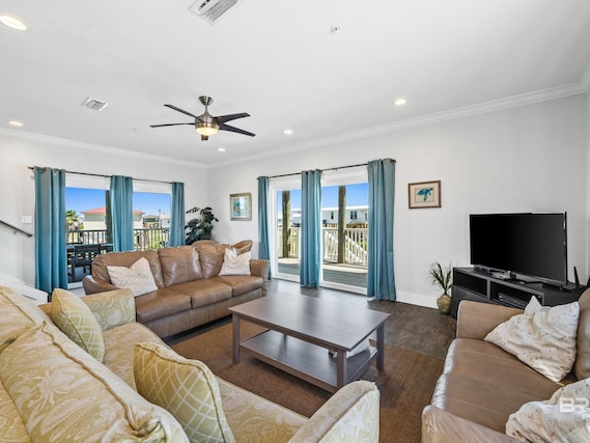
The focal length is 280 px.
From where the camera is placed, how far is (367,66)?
8.36 feet

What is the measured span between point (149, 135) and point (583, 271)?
19.6 ft

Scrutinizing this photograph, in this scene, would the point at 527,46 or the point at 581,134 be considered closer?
the point at 527,46

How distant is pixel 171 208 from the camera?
6.17 metres

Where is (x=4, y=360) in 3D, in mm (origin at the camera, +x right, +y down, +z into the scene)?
(-1032, 495, 985)

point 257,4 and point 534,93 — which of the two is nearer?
point 257,4

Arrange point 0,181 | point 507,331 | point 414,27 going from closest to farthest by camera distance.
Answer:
1. point 507,331
2. point 414,27
3. point 0,181

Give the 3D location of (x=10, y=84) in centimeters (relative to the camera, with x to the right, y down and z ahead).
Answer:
(-286, -138, 279)

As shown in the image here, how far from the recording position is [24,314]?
1.39 meters

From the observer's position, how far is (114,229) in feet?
16.7

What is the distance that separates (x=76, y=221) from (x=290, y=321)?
16.3 feet

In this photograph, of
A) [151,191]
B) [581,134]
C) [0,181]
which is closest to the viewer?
[581,134]

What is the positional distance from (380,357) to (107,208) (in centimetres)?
550

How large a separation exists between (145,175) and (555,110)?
6570 millimetres

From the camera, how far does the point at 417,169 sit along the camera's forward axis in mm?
3949

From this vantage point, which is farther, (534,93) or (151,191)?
(151,191)

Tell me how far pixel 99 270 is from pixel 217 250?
147cm

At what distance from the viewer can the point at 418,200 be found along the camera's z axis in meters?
3.94

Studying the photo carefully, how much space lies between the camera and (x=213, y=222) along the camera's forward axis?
681 cm

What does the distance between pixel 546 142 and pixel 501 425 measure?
130 inches

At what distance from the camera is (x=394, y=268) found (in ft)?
13.7

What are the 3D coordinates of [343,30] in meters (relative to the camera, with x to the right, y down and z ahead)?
(0.37, -1.43, 2.06)

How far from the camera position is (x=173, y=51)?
2.29 m
